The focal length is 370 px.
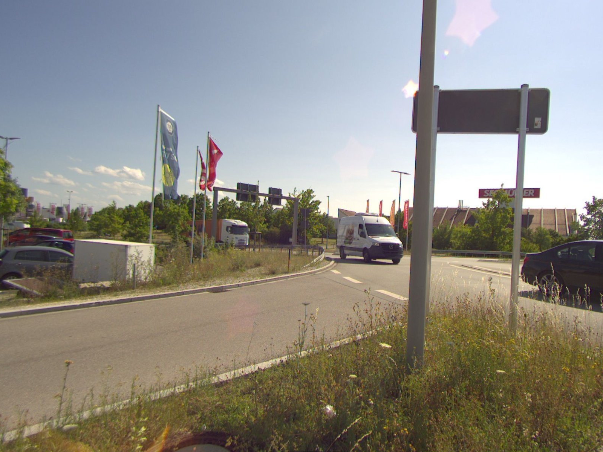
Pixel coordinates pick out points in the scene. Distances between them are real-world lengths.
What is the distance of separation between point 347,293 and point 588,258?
5.88m

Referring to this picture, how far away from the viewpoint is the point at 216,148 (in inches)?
877

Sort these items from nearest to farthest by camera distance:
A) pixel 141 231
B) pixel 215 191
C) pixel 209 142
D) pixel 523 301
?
pixel 523 301, pixel 209 142, pixel 141 231, pixel 215 191

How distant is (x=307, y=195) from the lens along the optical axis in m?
68.7

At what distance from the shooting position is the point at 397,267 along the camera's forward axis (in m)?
15.3

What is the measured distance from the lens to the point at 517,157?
13.3ft

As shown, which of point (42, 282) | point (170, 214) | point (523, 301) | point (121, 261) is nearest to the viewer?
point (523, 301)

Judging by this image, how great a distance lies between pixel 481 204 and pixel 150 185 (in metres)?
46.0

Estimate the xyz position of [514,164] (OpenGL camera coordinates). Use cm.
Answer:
(238, 66, -407)

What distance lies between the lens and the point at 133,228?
38.1 metres

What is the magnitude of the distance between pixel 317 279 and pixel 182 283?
379 centimetres

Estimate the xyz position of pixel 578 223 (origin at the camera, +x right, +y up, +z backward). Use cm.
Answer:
(4113, 29, -5380)

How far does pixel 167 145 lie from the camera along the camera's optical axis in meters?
18.1

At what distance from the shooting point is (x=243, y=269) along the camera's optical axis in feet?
44.6

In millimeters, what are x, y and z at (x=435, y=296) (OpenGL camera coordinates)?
(3014, -1526, -8271)

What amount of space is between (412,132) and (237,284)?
7.36 metres

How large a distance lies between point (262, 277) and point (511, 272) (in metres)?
7.66

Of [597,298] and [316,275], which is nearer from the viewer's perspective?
[597,298]

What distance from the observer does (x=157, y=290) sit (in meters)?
8.25

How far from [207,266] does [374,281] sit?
5.77 metres

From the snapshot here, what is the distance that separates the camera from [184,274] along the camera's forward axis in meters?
12.7

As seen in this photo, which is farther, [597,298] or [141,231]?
[141,231]

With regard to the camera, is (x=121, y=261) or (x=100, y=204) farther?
(x=100, y=204)
